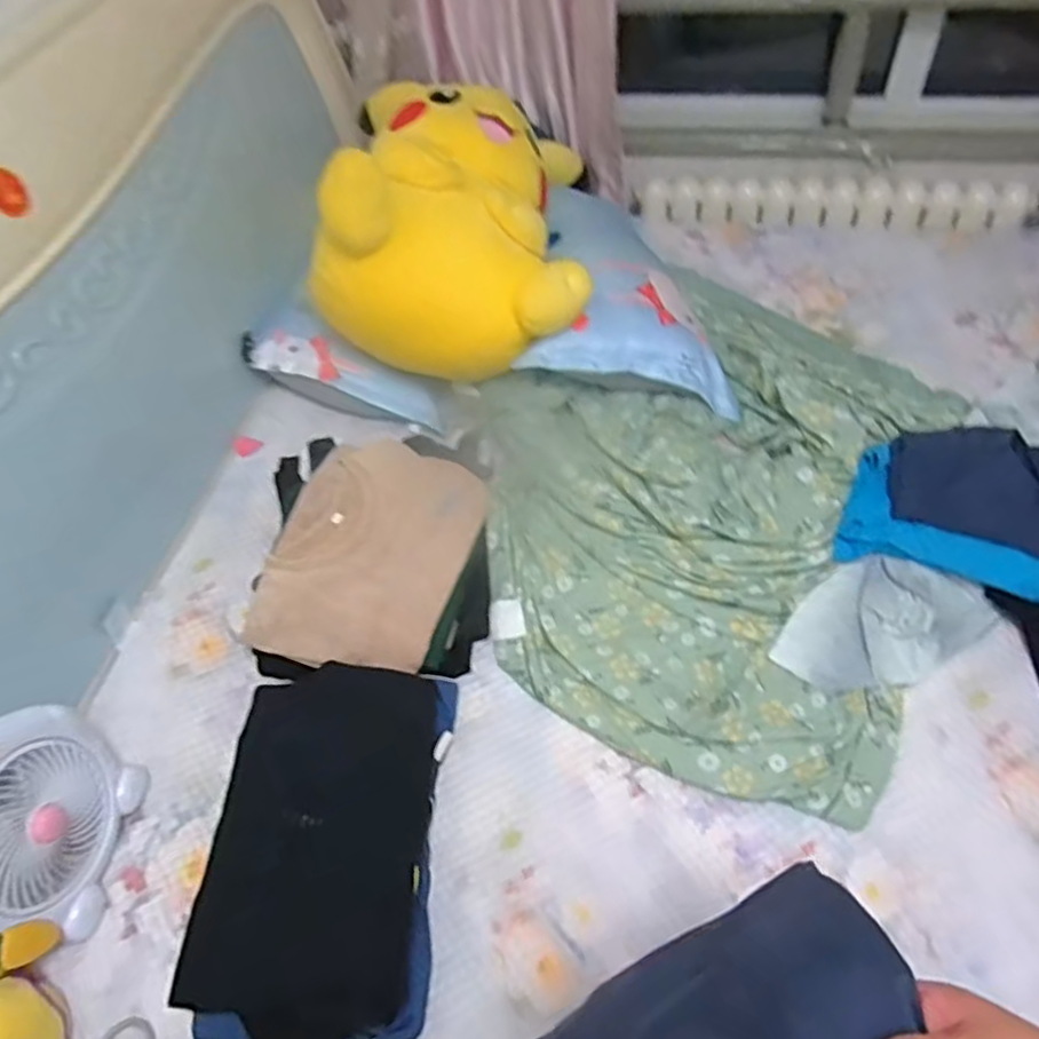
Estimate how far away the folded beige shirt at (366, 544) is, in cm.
114.8
